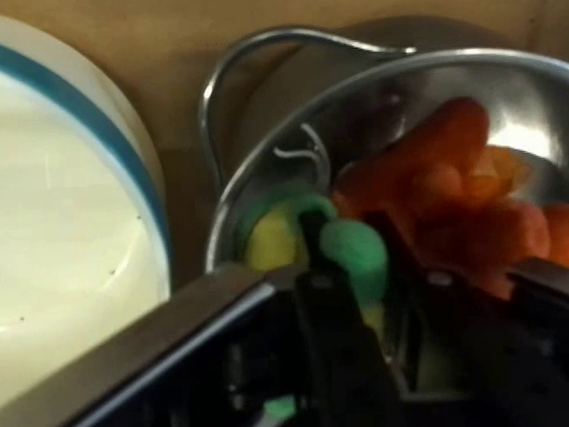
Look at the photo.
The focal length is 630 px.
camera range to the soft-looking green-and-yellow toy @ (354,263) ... 14 cm
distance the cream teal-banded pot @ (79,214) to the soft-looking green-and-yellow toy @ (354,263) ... 11 cm
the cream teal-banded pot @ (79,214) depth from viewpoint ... 20 cm
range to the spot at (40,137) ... 19 cm
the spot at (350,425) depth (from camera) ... 8 cm
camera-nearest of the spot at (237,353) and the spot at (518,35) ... the spot at (237,353)
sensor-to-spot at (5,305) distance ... 21 cm
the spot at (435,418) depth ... 9 cm
